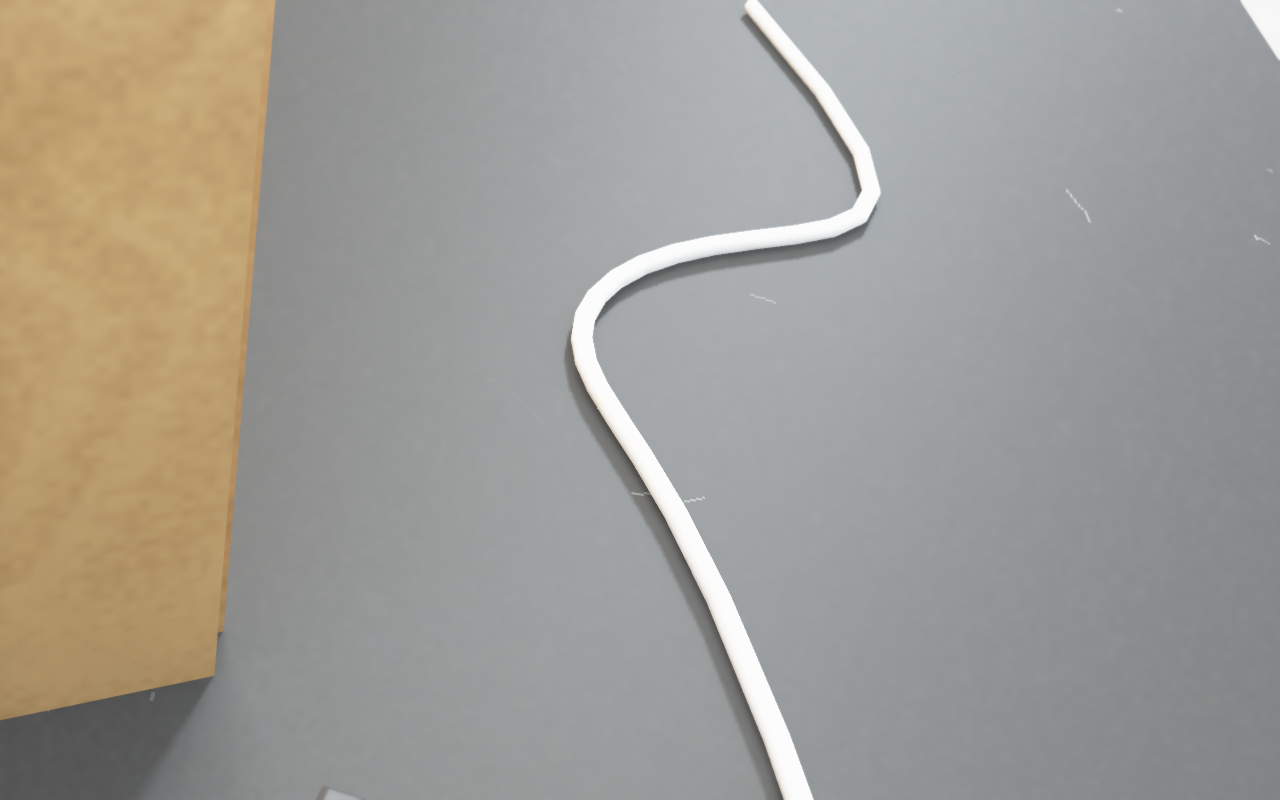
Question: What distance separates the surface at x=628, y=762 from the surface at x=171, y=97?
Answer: about 0.114 m

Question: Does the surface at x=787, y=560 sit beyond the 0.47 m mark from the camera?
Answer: no

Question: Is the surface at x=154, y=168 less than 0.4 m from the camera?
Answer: yes

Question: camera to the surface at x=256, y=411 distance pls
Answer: about 0.288 m

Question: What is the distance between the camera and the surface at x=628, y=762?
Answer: about 0.245 m

